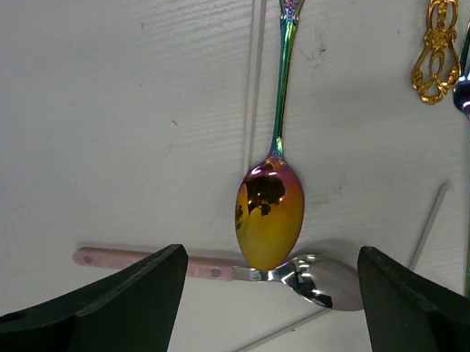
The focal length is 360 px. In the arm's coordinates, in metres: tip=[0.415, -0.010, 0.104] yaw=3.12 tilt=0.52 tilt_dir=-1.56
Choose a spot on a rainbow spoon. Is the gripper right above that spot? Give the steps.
Rainbow spoon: pixel (269, 212)
Spot straight below the gripper: (276, 204)
Error right in the picture ≈ -0.004 m
Error up in the picture ≈ -0.005 m
Picture right, in the arm's axes = (cos(yaw), sin(yaw)) = (cos(3.12), sin(3.12)) = (-1.000, 0.022)
Picture up, in the arm's axes = (-sin(yaw), cos(yaw)) = (-0.022, -1.000)
Move = error right × picture right + error up × picture up = -0.004 × (-1.000, 0.022) + (-0.005) × (-0.022, -1.000) = (0.004, 0.005) m
Target = tip + move = (0.415, -0.010) + (0.004, 0.005) = (0.419, -0.005) m
Length of the move = √(0.004² + 0.005²) = 0.006 m
Lined up (within 0.02 m)? 0.006 < 0.02, so yes
